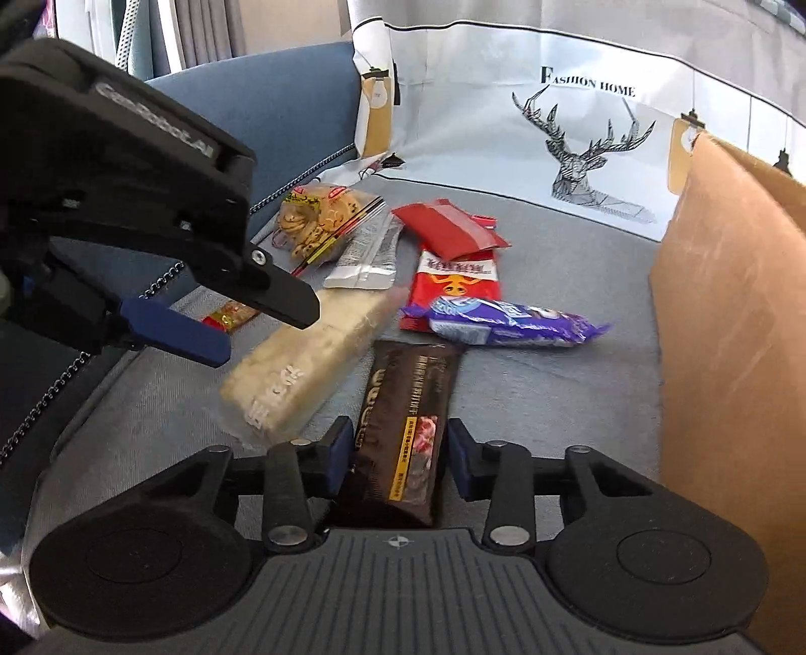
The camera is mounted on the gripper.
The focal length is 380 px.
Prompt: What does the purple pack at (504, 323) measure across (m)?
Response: 0.025 metres

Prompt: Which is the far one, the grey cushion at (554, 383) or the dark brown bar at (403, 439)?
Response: the grey cushion

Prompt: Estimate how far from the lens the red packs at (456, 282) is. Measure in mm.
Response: 249 millimetres

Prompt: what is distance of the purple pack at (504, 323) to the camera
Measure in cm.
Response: 19.9 centimetres

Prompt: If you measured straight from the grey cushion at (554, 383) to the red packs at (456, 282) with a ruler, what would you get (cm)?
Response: 9.5 centimetres

